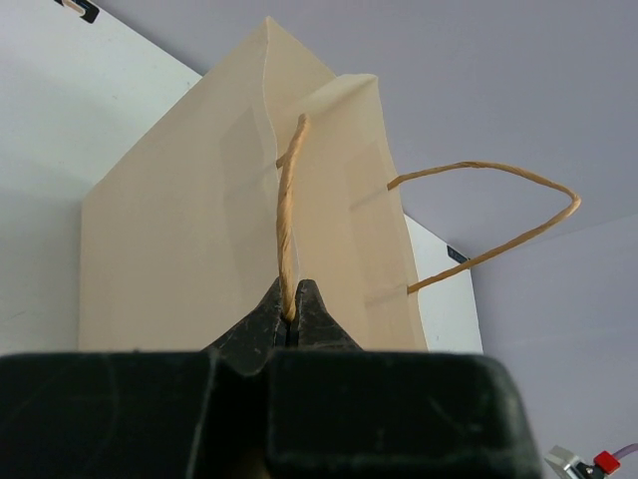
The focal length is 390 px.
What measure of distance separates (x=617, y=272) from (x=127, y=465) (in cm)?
108.0

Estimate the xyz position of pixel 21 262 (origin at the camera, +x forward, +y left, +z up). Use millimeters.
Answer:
(369, 277, -19)

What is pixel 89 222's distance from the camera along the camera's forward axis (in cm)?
38.6

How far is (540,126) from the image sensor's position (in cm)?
66.7

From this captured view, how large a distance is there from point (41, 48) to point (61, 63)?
2.3cm

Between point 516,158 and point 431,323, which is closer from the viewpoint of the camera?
point 516,158

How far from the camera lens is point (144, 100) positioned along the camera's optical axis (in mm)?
524

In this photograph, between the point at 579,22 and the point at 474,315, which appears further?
the point at 474,315

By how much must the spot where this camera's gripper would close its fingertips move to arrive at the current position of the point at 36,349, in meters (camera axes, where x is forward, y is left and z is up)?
(0.206, 0.247, -0.081)

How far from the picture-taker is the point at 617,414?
0.773 m

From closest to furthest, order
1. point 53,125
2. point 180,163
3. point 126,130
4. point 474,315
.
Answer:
point 180,163 < point 53,125 < point 126,130 < point 474,315

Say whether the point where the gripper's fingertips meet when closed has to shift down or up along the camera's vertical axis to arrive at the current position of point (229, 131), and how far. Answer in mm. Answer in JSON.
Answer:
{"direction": "up", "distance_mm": 77}

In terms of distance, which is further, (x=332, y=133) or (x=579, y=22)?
(x=579, y=22)

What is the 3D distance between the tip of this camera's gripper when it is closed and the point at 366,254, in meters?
0.107

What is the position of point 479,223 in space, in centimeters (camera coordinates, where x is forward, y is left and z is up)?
(93.9, -40.6, 4.9)

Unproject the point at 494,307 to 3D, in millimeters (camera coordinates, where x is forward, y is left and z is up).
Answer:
(1024, -483, -170)

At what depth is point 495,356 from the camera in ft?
3.202

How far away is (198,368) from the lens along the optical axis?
1.52 inches

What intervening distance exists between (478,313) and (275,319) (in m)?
1.066

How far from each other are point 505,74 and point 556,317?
2.000 ft

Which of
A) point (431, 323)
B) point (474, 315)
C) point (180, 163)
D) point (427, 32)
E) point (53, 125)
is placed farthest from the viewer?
point (474, 315)

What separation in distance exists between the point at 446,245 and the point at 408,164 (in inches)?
13.05

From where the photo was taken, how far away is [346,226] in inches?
9.86

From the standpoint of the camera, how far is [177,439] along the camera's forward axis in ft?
0.109

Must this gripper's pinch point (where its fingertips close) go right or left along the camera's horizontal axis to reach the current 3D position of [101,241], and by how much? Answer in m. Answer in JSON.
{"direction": "left", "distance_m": 0.181}

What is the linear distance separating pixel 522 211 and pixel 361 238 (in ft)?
2.571

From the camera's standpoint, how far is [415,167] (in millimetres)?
780
